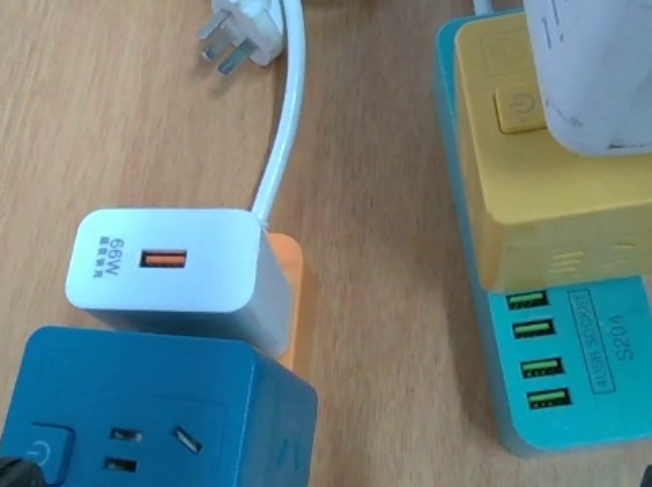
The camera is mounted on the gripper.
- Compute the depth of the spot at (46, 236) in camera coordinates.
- 0.27 m
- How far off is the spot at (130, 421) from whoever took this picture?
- 0.14 m
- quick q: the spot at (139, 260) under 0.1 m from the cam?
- No
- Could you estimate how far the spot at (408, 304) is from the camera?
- 0.23 m
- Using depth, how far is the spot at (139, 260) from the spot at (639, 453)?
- 0.17 m
